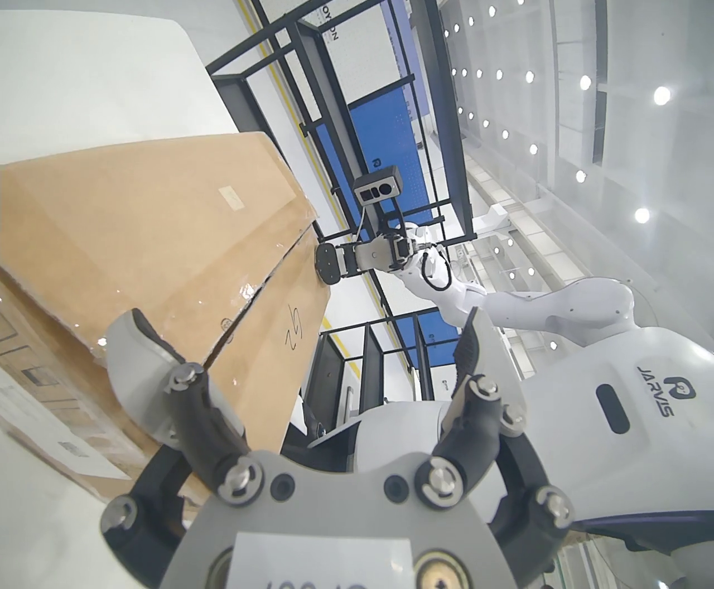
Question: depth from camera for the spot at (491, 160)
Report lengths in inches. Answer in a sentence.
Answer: Measured from the camera, the spot at (491, 160) is 209 inches away.

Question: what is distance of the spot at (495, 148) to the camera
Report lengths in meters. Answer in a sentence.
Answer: The distance from the camera to the spot at (495, 148) is 5.32 meters.

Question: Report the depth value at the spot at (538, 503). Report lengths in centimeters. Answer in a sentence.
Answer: The spot at (538, 503) is at a depth of 6 centimeters.

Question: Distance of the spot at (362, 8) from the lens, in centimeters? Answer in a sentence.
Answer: Relative to the camera, the spot at (362, 8) sits at a depth of 83 centimeters.

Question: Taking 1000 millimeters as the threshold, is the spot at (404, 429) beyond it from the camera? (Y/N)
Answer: N.

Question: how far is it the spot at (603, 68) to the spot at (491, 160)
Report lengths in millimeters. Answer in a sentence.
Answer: The direct distance between the spot at (603, 68) and the spot at (491, 160) works out to 2334 millimeters.

